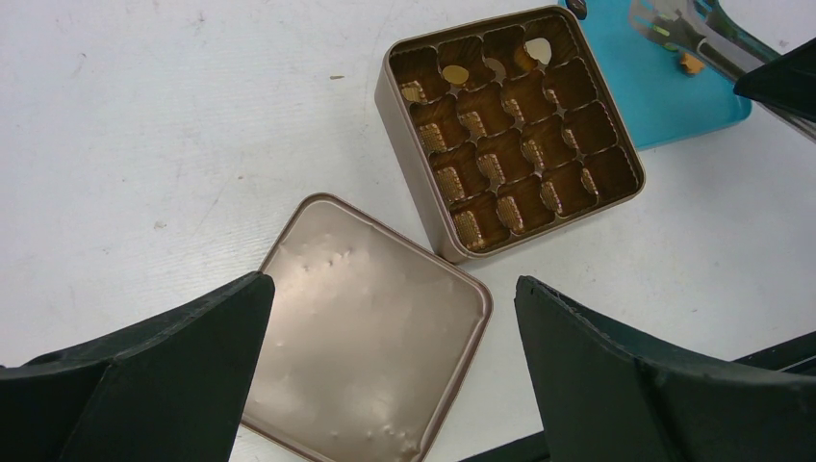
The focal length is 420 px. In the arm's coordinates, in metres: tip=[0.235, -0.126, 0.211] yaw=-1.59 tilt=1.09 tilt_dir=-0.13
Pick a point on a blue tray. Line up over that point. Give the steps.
Blue tray: pixel (675, 106)
Where the gripper would land: (349, 302)
Offset right in the picture ≈ 0.337 m
Offset up in the picture ≈ 0.212 m
Picture right, in the arm's axes = (cos(yaw), sin(yaw)) = (cos(-1.59), sin(-1.59)) = (-0.019, -1.000)
Picture up, in the arm's axes = (-sin(yaw), cos(yaw)) = (1.000, -0.019)
Move = offset right × picture right + offset up × picture up = 0.337 × (-0.019, -1.000) + 0.212 × (1.000, -0.019) = (0.206, -0.341) m
Goal = tip + move = (0.235, -0.126) + (0.206, -0.341) = (0.441, -0.467) m
Length of the move = √(0.206² + (-0.341)²) = 0.398 m
Lined up already (within 0.02 m)? 0.398 ≥ 0.02, so no
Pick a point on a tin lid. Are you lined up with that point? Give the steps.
Tin lid: pixel (378, 320)
Where the gripper would land: (349, 302)
Offset right in the picture ≈ 0.023 m
Offset up in the picture ≈ -0.014 m
Picture right, in the arm's axes = (cos(yaw), sin(yaw)) = (cos(-1.59), sin(-1.59)) = (-0.019, -1.000)
Picture up, in the arm's axes = (-sin(yaw), cos(yaw)) = (1.000, -0.019)
Move = offset right × picture right + offset up × picture up = 0.023 × (-0.019, -1.000) + (-0.014) × (1.000, -0.019) = (-0.014, -0.023) m
Goal = tip + move = (0.235, -0.126) + (-0.014, -0.023) = (0.221, -0.149) m
Length of the move = √((-0.014)² + (-0.023)²) = 0.027 m
Lined up (within 0.02 m)? 0.027 ≥ 0.02, so no
